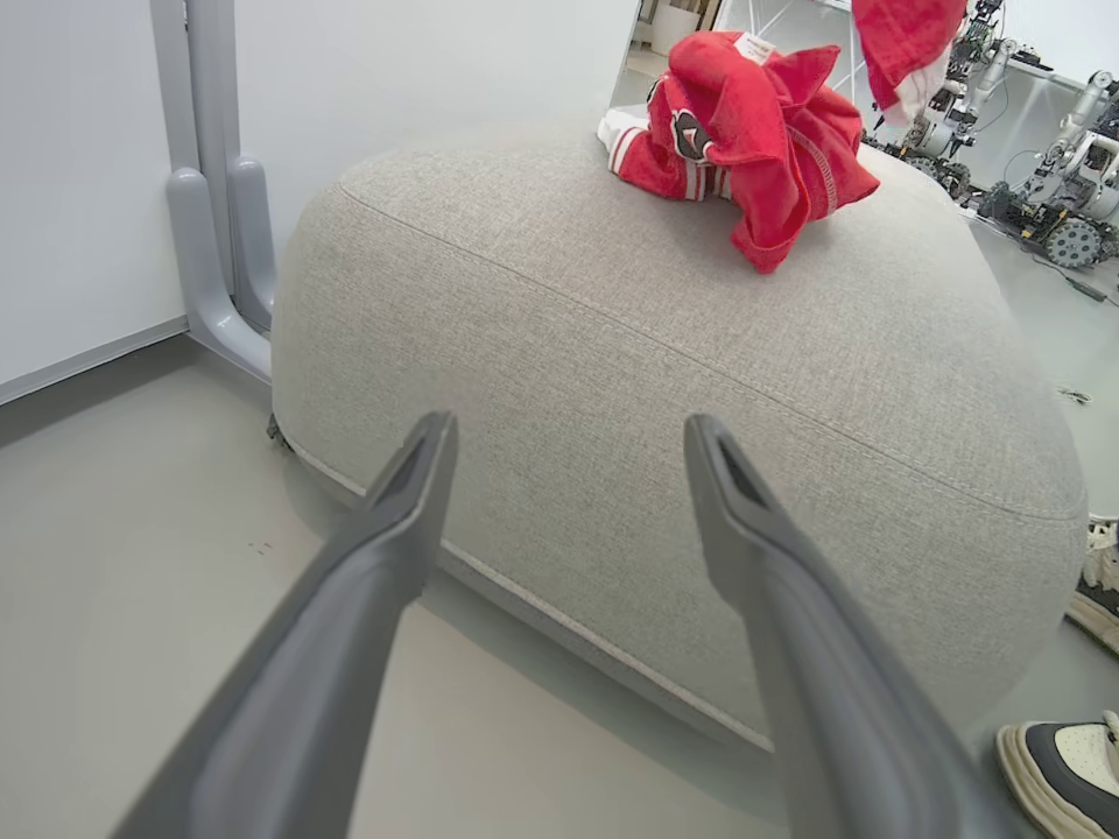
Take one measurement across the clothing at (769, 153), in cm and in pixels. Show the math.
Physical size ≈ 14.8 cm
Edges: (669, 54), (830, 213)
Apparent size = sqrt((830 - 669)^2 + (213 - 54)^2) = 226 px
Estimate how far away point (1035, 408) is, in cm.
32.7
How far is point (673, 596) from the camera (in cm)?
33.8
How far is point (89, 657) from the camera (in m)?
0.401
